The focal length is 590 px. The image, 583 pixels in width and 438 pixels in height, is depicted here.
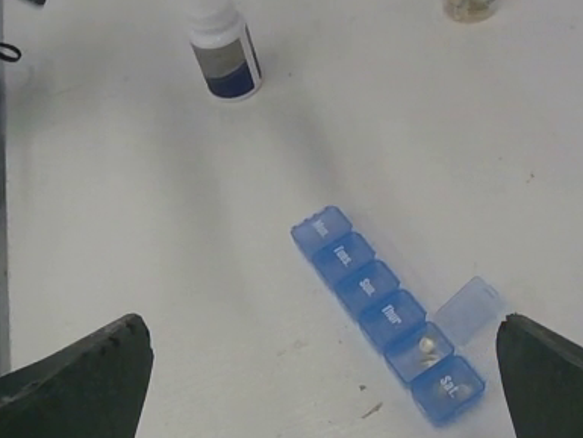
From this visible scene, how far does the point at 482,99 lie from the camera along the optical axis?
49.2 cm

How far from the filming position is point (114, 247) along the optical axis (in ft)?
1.553

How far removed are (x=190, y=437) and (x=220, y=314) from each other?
0.285 feet

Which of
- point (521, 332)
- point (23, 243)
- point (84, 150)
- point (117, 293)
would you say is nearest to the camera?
point (521, 332)

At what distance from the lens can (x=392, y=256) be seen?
42.1 cm

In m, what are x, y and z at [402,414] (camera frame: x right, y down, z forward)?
(0.069, 0.121, 0.354)

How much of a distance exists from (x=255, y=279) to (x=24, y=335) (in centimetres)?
17.5

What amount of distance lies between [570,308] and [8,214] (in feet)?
1.481

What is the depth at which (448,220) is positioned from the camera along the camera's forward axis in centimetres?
42.9

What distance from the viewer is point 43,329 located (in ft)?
1.447

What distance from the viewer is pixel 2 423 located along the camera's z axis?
8.3 centimetres

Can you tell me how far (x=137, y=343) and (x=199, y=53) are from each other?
1.346ft

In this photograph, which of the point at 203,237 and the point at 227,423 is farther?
the point at 203,237

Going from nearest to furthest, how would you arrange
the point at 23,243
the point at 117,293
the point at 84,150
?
the point at 117,293 → the point at 23,243 → the point at 84,150

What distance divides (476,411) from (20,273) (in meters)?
0.359

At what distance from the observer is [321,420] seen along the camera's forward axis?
0.362m

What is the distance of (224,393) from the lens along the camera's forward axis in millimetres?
385

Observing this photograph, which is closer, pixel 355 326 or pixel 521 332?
pixel 521 332

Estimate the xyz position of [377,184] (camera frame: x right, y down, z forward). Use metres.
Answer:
(0.068, -0.027, 0.461)

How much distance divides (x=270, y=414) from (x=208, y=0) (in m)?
0.329

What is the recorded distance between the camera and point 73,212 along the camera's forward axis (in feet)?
1.651

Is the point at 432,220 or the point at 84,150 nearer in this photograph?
the point at 432,220

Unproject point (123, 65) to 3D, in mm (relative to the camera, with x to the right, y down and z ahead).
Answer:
(-165, -151, 605)
